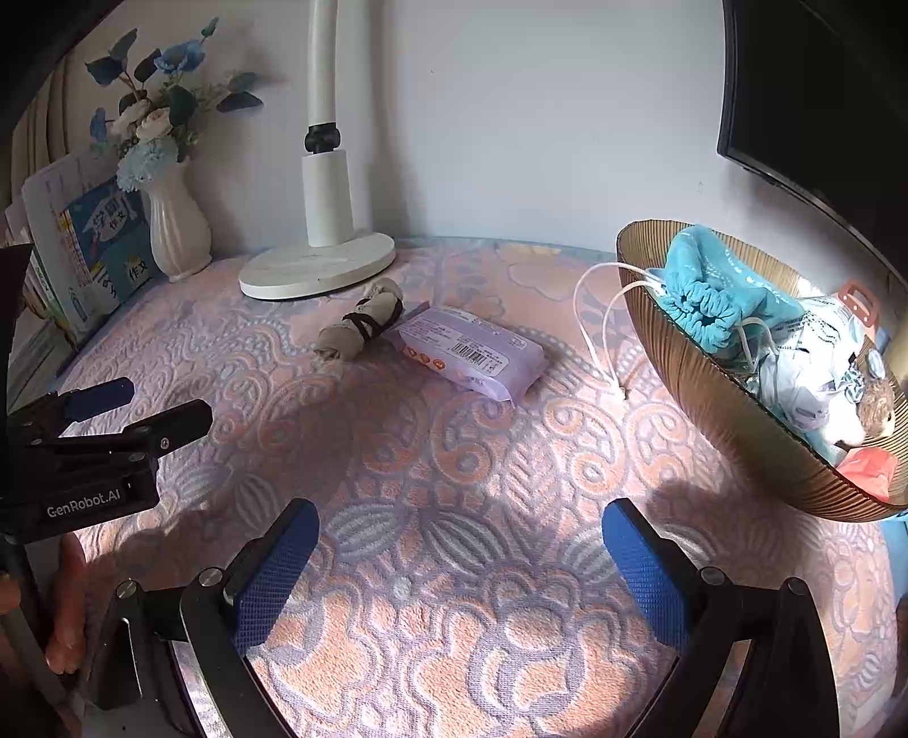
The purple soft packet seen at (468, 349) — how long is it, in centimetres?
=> About 8.4 cm.
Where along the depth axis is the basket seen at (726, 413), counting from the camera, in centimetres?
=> About 10.4 cm.
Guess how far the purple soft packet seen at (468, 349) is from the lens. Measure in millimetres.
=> About 182 mm.
